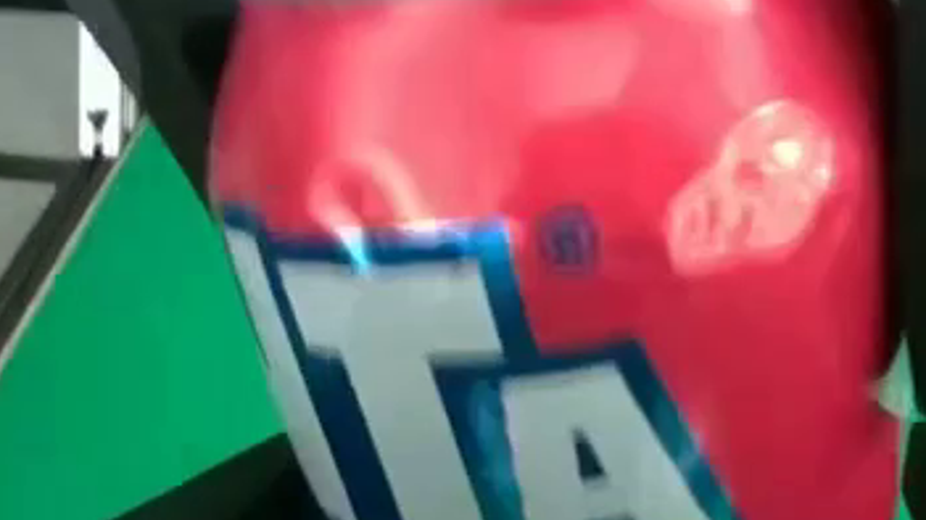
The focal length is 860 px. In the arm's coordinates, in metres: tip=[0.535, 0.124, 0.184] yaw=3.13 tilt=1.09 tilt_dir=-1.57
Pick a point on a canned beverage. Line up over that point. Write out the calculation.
Canned beverage: at (547, 154)
Spot straight below the gripper: (639, 463)
Gap right in the image ≈ -0.009 m
Gap up in the image ≈ -0.013 m (measured parallel to the ground, though from here the point appears above the landing spot)
Image right, in the arm's axes = (cos(yaw), sin(yaw)) = (cos(3.13), sin(3.13)) = (-1.000, 0.012)
Image up, in the arm's axes = (-sin(yaw), cos(yaw)) = (-0.012, -1.000)
Move = gap right × image right + gap up × image up = -0.009 × (-1.000, 0.012) + (-0.013) × (-0.012, -1.000) = (0.009, 0.013) m
New position = tip + move = (0.535, 0.124) + (0.009, 0.013) = (0.544, 0.137) m
Distance to move = √(0.009² + 0.013²) = 0.016 m
Already lined up (within 0.02 m)? 0.016 < 0.02, so yes
